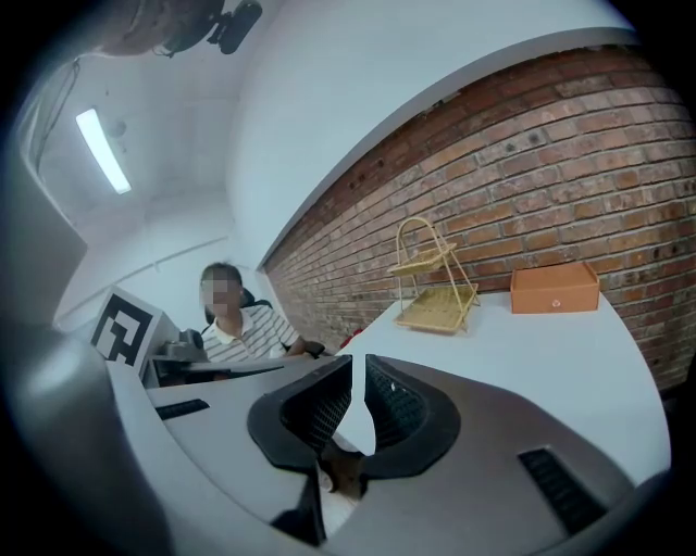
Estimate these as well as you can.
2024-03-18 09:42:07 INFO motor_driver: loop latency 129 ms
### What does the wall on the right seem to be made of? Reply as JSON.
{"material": "brick"}

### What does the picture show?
A wide-angle view past a gripper's dark jaws shows a white table with a two-tier stand and an orange box, with a person in a striped shirt sitting nearby.

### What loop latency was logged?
129 ms

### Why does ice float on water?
Ice is less dense than liquid water, so it floats.

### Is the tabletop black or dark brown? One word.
White

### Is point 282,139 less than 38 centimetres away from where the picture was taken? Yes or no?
no

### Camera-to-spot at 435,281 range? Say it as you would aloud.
sixty-five centimetres

